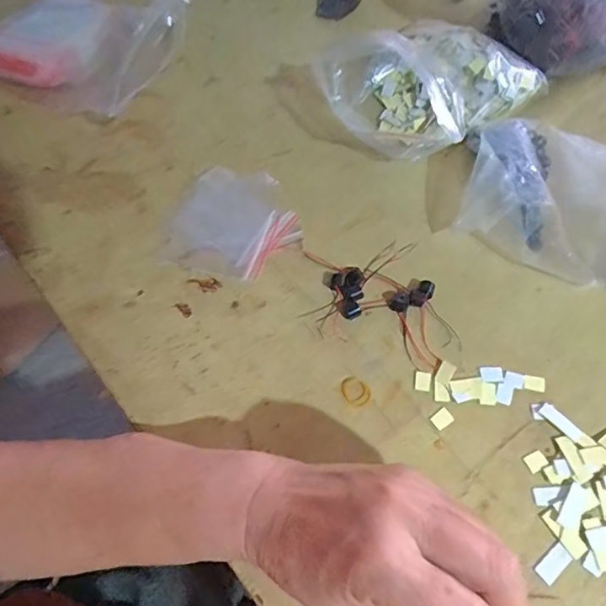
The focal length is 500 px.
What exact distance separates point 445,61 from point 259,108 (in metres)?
0.172

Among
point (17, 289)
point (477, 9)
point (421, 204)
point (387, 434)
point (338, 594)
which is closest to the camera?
point (338, 594)

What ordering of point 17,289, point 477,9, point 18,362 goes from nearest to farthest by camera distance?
point 477,9 → point 17,289 → point 18,362

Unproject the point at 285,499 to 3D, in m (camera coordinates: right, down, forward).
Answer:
(-0.008, 0.096, 0.243)

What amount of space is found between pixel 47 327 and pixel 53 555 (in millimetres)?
863

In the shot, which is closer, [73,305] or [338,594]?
[338,594]

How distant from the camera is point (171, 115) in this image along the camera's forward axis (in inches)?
18.12

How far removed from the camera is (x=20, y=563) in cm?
29.7

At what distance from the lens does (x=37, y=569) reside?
29.9 cm

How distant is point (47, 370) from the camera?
1.093 meters

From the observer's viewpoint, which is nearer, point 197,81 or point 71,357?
point 197,81

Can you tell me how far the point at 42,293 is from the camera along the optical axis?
36.8 centimetres

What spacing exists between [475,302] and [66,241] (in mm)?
318

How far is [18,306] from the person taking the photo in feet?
3.193

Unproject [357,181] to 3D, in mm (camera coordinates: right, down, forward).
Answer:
(46, -103, 423)

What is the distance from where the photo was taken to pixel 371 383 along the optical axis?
34.1 cm

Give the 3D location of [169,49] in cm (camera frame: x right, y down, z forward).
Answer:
(-12.5, -23.7, 47.0)

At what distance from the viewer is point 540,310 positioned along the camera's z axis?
0.370 m

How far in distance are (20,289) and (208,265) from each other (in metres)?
0.720

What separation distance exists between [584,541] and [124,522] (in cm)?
26.6

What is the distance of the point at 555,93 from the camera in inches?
18.92

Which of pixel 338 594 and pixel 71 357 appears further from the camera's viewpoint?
pixel 71 357

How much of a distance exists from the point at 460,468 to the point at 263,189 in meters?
0.258
